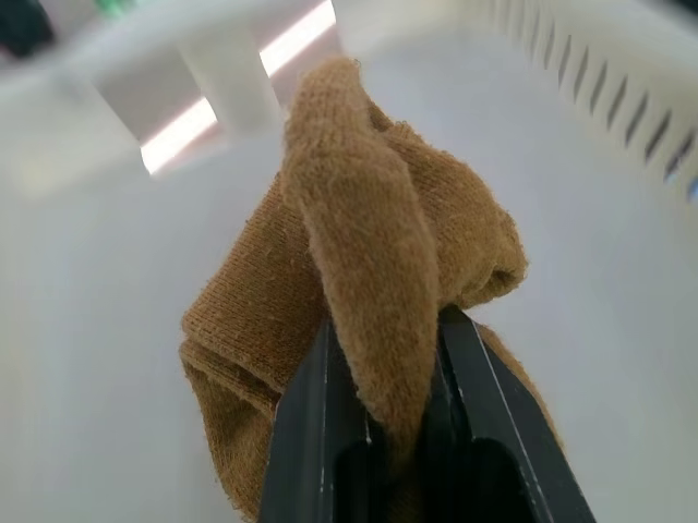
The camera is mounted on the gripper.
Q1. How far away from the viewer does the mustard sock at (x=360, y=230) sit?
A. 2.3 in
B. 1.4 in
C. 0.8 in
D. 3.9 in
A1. A. 2.3 in

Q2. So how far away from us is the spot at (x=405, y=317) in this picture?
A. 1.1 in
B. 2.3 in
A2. B. 2.3 in

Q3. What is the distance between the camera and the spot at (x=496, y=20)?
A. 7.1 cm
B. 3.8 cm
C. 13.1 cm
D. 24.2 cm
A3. D. 24.2 cm

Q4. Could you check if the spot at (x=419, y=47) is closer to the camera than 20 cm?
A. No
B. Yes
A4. A. No

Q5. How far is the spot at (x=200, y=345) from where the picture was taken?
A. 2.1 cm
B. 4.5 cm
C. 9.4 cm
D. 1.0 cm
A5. C. 9.4 cm

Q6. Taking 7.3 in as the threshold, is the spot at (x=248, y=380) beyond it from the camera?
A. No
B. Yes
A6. A. No

